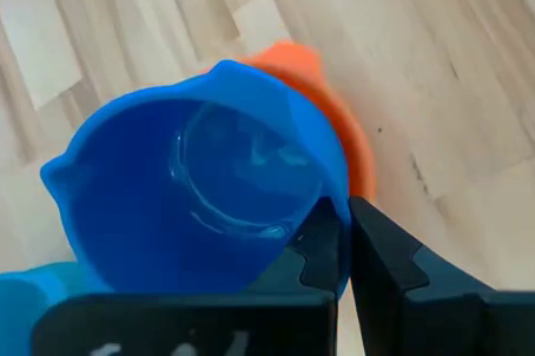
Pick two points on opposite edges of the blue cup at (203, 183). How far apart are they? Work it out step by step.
Actual size: about 8.0 cm
Edges: (69, 241), (331, 128)
Size in pixels = sqrt((331 - 69)^2 + (241 - 128)^2) = 285 px
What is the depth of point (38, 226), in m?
0.228
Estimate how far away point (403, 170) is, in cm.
16.7
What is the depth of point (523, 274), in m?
0.153
